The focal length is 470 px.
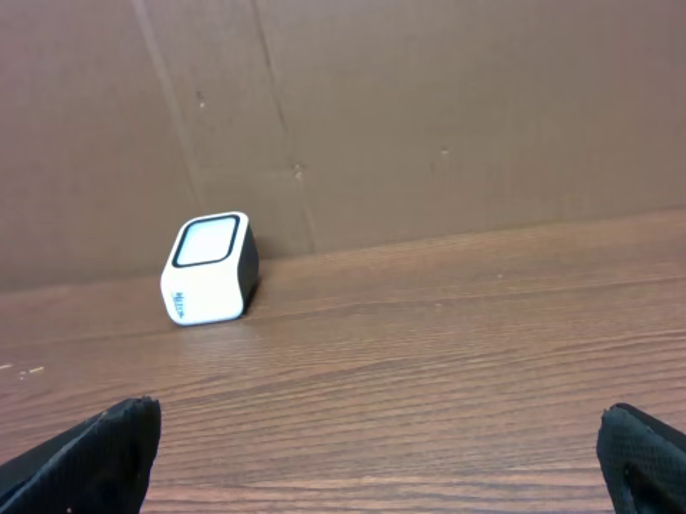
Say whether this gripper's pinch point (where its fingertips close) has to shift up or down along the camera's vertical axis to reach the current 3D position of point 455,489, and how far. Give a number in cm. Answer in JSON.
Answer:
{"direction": "down", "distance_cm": 10.9}

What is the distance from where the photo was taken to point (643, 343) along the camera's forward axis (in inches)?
14.10

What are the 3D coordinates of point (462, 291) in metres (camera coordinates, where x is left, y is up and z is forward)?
(-0.128, -0.037, 0.487)

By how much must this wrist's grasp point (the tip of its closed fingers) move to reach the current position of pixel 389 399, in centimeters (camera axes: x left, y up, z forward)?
(-3.0, -7.8, 27.2)

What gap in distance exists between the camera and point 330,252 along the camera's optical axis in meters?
0.655

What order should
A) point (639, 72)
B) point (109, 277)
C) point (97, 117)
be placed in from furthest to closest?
1. point (109, 277)
2. point (97, 117)
3. point (639, 72)

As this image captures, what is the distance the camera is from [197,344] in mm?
502

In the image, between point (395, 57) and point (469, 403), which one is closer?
point (469, 403)

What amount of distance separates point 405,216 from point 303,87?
0.209 metres

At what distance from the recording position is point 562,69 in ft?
1.706

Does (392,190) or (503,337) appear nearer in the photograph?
(503,337)

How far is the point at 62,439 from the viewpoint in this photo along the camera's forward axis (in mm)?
77

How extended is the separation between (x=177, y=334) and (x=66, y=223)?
1.037 feet

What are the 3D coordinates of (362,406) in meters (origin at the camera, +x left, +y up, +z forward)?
(-0.016, -0.117, 0.365)

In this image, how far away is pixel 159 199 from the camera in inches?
26.37

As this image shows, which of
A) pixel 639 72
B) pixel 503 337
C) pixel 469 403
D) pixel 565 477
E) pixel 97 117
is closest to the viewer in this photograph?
pixel 565 477

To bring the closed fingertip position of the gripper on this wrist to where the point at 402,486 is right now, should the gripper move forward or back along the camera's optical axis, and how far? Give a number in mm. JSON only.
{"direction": "forward", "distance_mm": 198}

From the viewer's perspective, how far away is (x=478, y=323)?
431mm

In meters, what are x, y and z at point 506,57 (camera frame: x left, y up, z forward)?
(-0.191, 0.233, 0.524)

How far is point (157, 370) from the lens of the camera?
18.69 inches

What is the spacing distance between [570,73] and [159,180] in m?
0.547

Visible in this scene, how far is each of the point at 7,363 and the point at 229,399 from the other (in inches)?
12.45

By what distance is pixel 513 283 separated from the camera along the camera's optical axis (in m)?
0.484

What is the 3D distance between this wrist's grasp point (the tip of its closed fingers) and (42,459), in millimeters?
56

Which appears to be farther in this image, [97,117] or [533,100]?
[97,117]

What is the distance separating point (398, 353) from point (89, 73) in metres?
0.523

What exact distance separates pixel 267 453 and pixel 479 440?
0.152 metres
